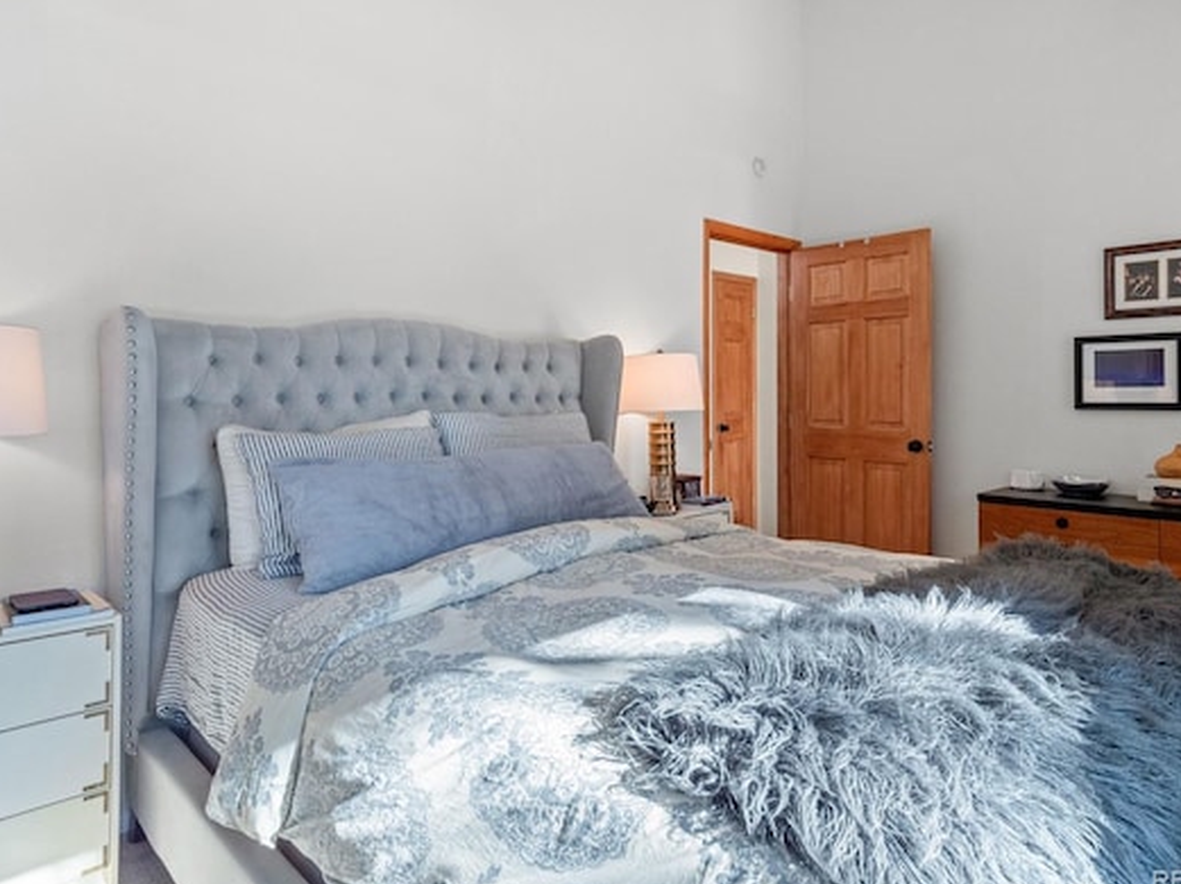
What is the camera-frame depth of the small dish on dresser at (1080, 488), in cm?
353.7
